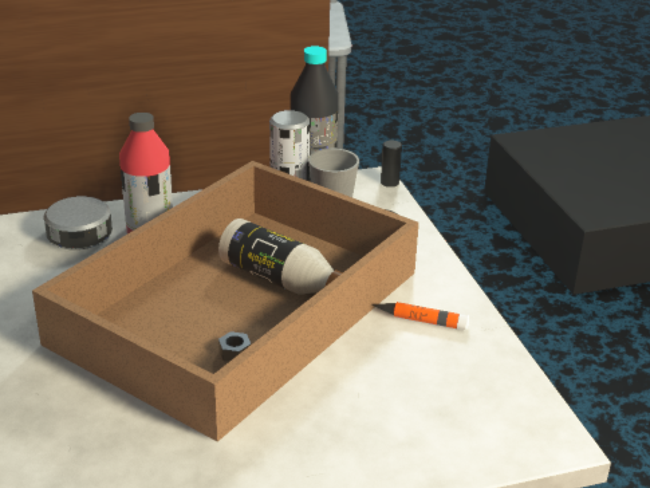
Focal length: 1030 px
From the marker near (425, 315), how far is the cylinder near (390, 164) in meters? Just the number.
=> 0.33
Depth of the bottle near (144, 173) from the viewer in meters? Just the number.
=> 1.29
Does the camera see the cylinder near (390, 164) from a shorter distance than the nut near (232, 345)?
=> nope
The marker near (425, 315) is how far from the camera in meters? Just the number.
=> 1.20
